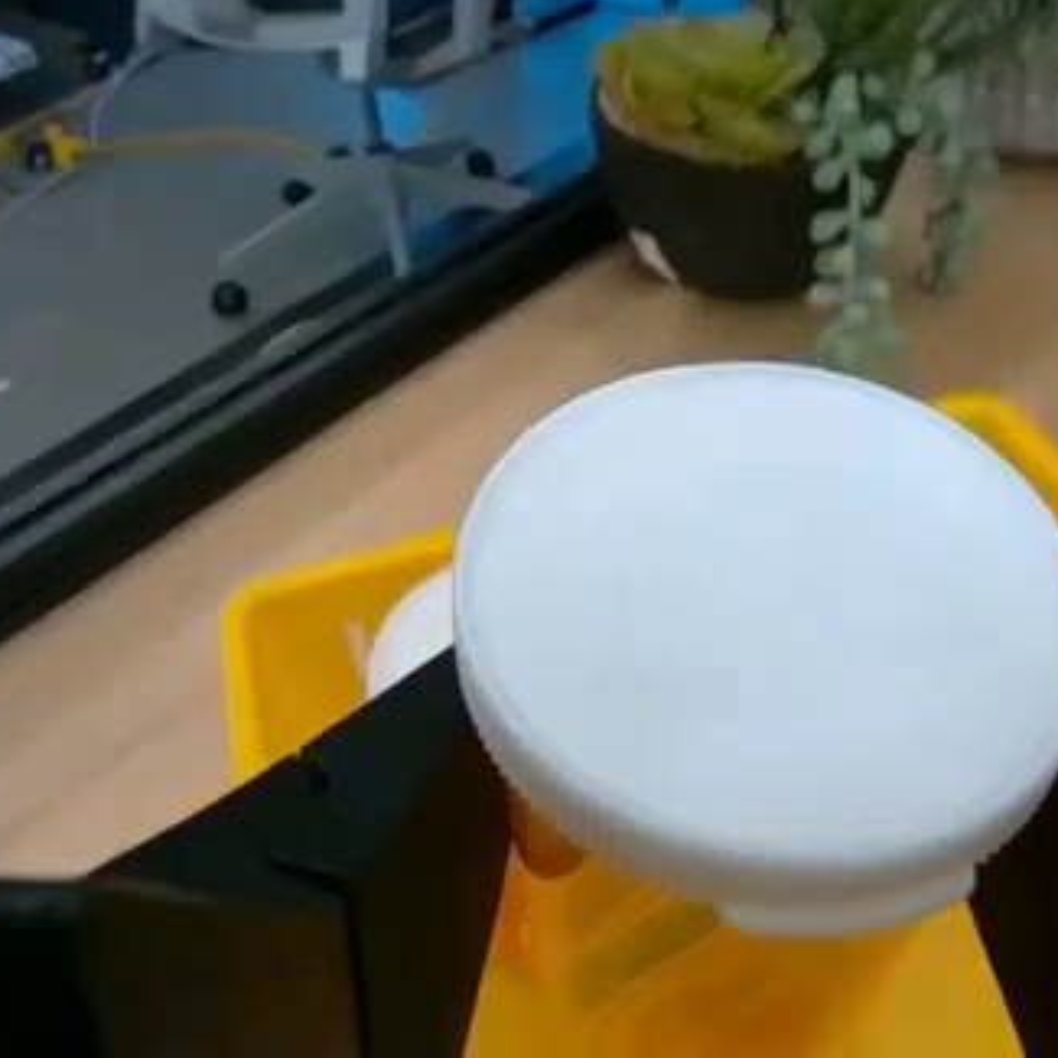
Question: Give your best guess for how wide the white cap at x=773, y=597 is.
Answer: 4.3 cm.

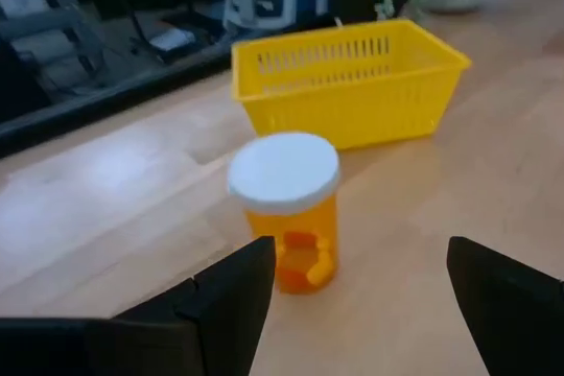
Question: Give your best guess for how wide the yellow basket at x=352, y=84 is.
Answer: 13.5 cm.

